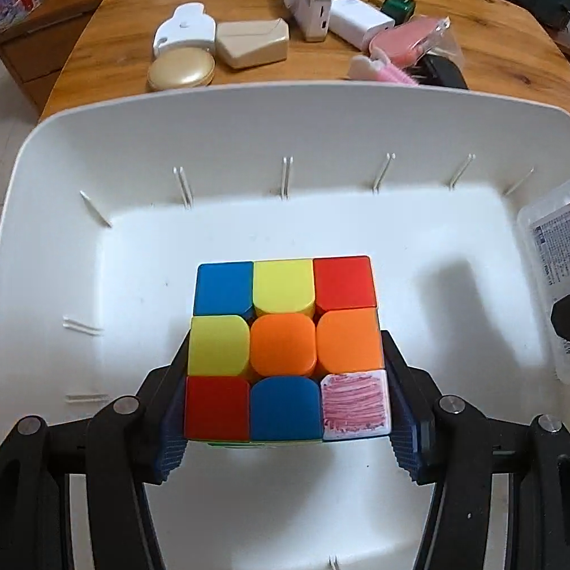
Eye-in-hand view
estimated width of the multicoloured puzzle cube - 2 inches
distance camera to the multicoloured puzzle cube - 4 inches
